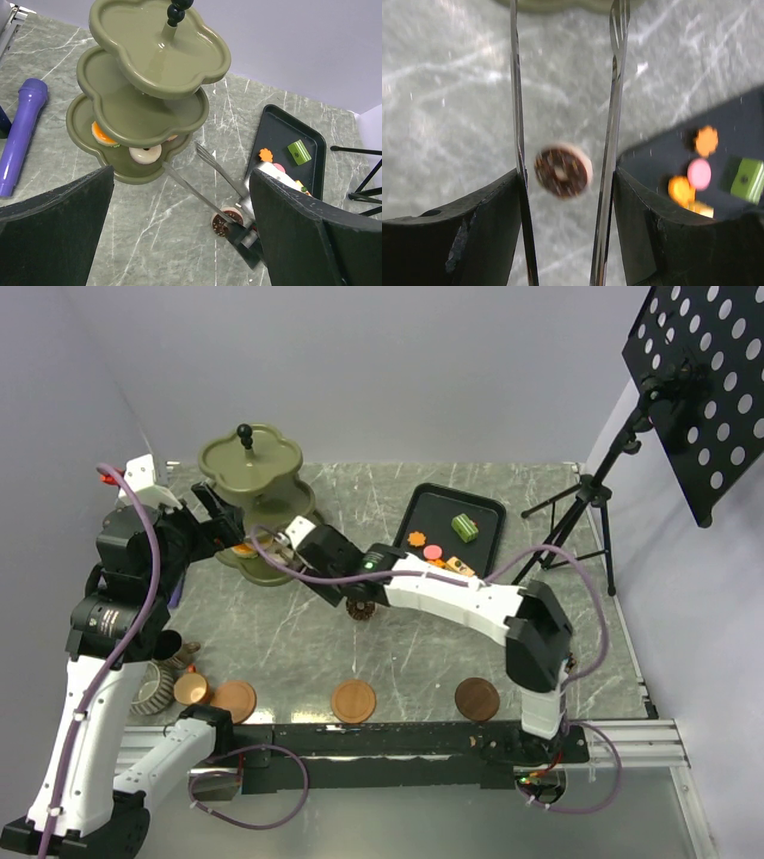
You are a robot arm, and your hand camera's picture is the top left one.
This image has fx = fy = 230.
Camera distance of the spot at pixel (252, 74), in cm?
Maybe 74.7 centimeters.
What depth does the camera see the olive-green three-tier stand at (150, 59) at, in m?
I'd say 0.308 meters.
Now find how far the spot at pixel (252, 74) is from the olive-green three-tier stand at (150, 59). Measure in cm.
Estimated: 51.8 centimeters.
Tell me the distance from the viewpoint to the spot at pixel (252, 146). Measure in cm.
The depth is 65.1 centimeters.
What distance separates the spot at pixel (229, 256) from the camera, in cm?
Around 50.9 centimeters.
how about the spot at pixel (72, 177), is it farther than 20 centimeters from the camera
yep
